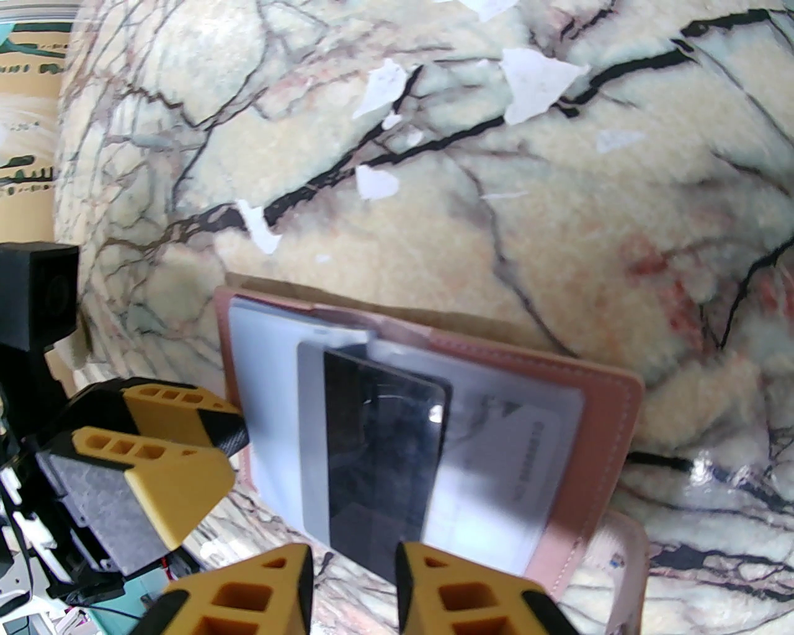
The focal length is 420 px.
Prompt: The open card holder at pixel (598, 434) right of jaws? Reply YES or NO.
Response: YES

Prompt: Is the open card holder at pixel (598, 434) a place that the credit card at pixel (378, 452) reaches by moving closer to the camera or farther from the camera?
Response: closer

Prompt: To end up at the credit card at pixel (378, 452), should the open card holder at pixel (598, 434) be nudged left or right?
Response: left

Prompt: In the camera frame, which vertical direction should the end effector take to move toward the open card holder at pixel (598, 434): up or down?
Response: up

